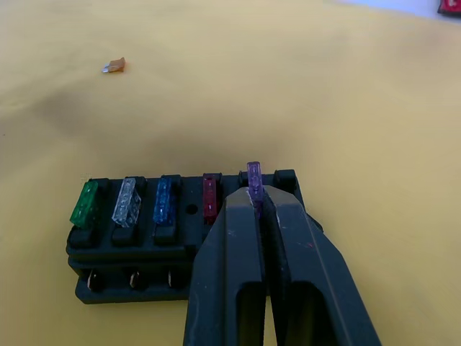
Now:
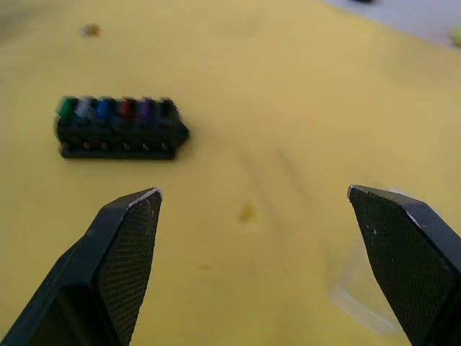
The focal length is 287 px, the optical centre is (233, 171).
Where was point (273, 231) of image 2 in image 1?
out of view
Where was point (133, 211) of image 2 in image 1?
on the gripper
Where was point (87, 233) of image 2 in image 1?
on the gripper
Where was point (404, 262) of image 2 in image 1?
on the gripper
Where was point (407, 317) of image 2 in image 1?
on the gripper
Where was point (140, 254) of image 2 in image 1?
on the gripper
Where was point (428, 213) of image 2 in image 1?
on the gripper
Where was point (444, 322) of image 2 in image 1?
on the gripper
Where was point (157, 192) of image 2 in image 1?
on the gripper
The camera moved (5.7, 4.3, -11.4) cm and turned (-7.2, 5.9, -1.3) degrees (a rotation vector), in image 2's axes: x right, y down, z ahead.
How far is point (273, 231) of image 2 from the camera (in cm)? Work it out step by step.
Match in image 1: out of view, so can't triangulate
Depth by eye ≈ 19.3 cm
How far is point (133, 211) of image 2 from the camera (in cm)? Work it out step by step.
Match in image 1: it moves with the camera, so can't triangulate
Depth by eye ≈ 7.7 cm
